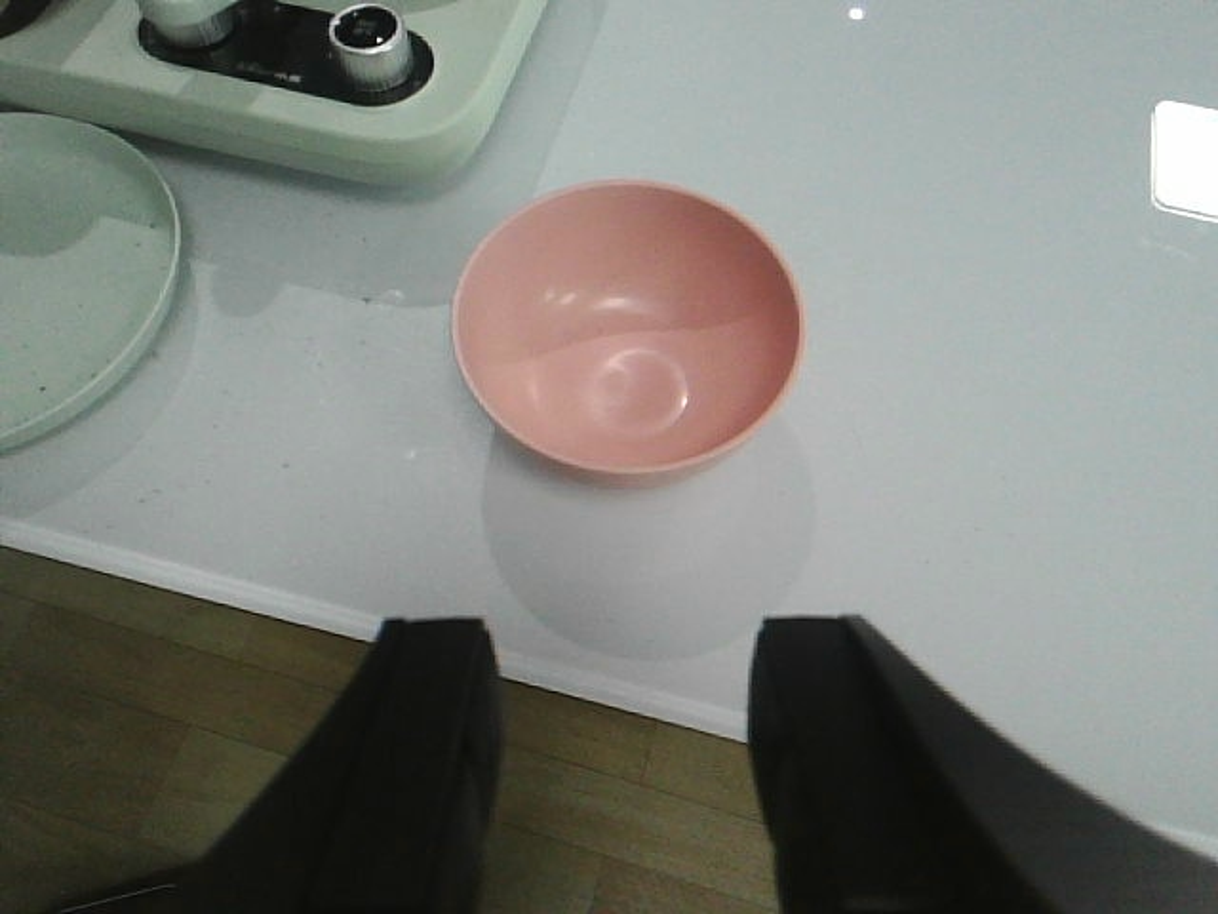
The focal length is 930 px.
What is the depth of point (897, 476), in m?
0.391
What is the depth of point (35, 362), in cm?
40.3
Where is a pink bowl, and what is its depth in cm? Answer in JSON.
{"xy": [628, 318], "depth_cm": 41.6}
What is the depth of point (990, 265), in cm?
44.4
